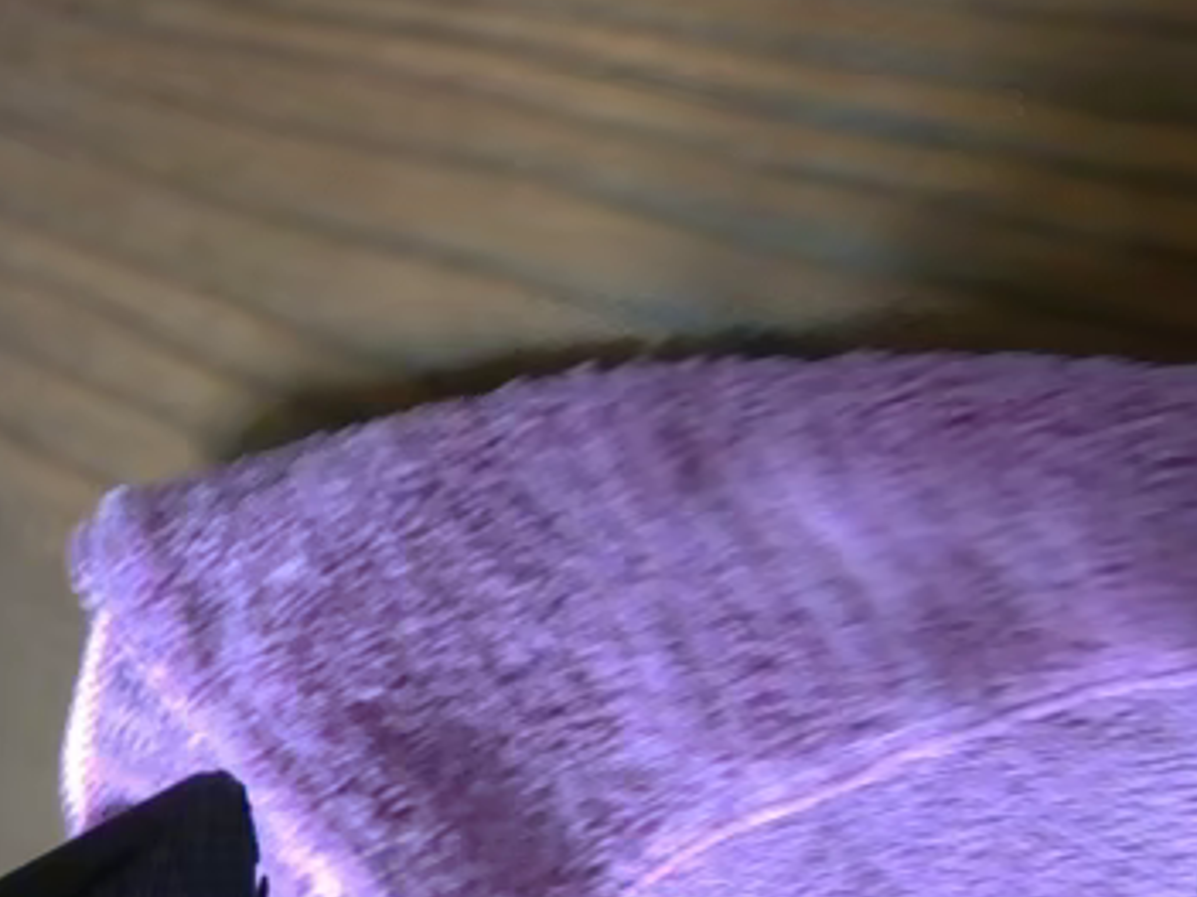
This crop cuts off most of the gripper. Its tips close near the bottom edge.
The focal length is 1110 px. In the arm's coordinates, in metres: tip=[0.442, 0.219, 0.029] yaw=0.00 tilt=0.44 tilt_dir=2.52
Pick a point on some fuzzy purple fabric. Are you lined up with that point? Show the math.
Fuzzy purple fabric: pixel (745, 680)
Spot straight below the gripper: (816, 742)
Error right in the picture ≈ -0.008 m
Error up in the picture ≈ 0.006 m
Picture right, in the arm's axes = (cos(yaw), sin(yaw)) = (cos(0.00), sin(0.00)) = (1.000, 0.000)
Picture up, in the arm's axes = (-sin(yaw), cos(yaw)) = (0.000, 1.000)
Move = error right · picture right + error up · picture up = -0.008 · (1.000, 0.000) + 0.006 · (0.000, 1.000) = (-0.008, 0.006) m
Target = tip + move = (0.442, 0.219) + (-0.008, 0.006) = (0.434, 0.225) m
Distance to move = √((-0.008)² + 0.006²) = 0.010 m
Lined up (within 0.02 m)? 0.010 < 0.02, so yes
